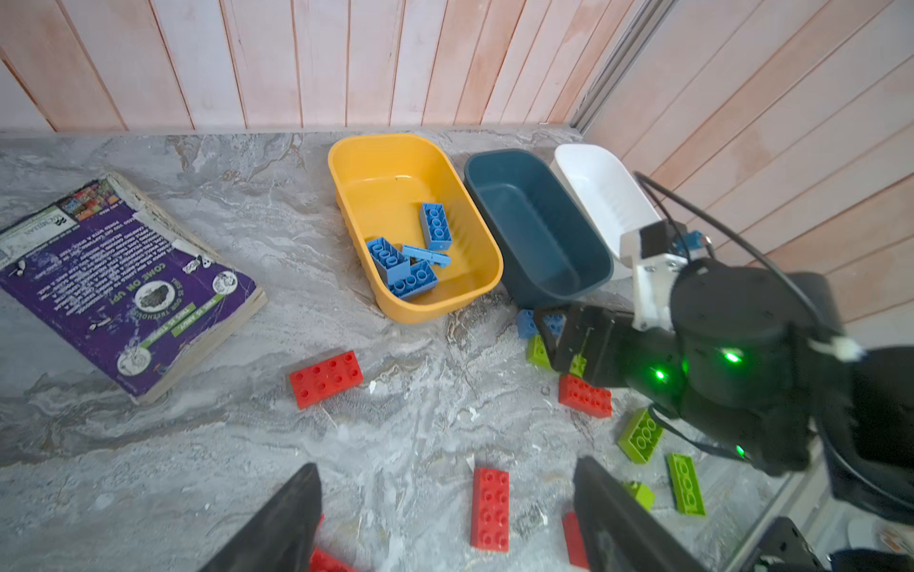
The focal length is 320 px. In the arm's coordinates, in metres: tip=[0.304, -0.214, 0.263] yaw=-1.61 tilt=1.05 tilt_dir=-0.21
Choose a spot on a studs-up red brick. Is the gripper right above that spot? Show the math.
Studs-up red brick: at (490, 481)
Where the gripper would land: (366, 500)
Gap right in the picture ≈ 0.118 m
Gap up in the picture ≈ 0.015 m
Picture right, in the arm's axes = (cos(yaw), sin(yaw)) = (cos(-1.61), sin(-1.61)) = (-0.039, -0.999)
Picture up, in the arm's axes = (-sin(yaw), cos(yaw)) = (0.999, -0.039)
Move = gap right * picture right + gap up * picture up = 0.118 * (-0.039, -0.999) + 0.015 * (0.999, -0.039) = (0.010, -0.118) m
Target = tip + move = (0.304, -0.214) + (0.010, -0.118) = (0.314, -0.332) m
Length of the move = sqrt(0.010^2 + (-0.118)^2) = 0.118 m
Lined up (within 0.02 m)? 0.118 >= 0.02, so no
